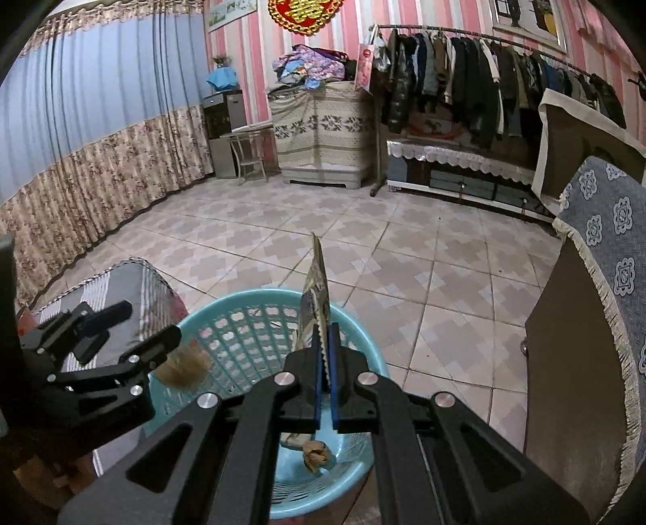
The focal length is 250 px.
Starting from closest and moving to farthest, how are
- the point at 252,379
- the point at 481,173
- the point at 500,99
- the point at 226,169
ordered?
1. the point at 252,379
2. the point at 500,99
3. the point at 481,173
4. the point at 226,169

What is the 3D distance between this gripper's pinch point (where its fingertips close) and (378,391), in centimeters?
6.0

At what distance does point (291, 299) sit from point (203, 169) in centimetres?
299.3

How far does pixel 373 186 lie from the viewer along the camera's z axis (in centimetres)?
188.6

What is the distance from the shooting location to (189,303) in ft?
3.33

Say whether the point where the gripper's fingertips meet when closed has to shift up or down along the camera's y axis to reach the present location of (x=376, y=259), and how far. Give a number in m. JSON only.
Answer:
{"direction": "up", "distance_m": 0.063}

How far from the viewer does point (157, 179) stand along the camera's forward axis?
2.17m

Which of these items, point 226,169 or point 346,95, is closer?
point 346,95

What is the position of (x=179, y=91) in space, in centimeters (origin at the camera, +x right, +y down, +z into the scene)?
(-161.9, -194.2, 192.8)

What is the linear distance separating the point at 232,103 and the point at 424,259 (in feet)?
8.17

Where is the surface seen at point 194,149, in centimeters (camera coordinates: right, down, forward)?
(-152.4, -136.0, 240.8)

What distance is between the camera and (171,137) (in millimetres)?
2111

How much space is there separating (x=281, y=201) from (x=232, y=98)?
151.7 cm

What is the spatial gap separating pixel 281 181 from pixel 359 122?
0.95 metres

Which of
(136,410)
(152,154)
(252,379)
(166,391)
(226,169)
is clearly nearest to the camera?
(136,410)

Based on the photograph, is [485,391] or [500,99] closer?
[485,391]

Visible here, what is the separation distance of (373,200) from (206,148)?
216.6cm

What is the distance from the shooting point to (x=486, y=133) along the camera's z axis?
1.15 m

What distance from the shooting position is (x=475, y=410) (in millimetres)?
549

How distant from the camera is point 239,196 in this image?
80.81 inches

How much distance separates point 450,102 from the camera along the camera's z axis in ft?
3.83

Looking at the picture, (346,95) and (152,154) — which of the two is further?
(152,154)

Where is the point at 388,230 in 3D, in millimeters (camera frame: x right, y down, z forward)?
(368, -195, 1380)

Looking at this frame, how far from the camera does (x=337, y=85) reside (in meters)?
1.45

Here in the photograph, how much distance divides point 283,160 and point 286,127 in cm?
31.1

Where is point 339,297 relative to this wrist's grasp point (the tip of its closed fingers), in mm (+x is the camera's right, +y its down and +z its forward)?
(63, 92, 863)

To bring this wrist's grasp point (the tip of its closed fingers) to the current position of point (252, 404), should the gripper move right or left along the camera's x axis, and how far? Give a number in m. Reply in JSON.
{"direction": "left", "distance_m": 0.023}
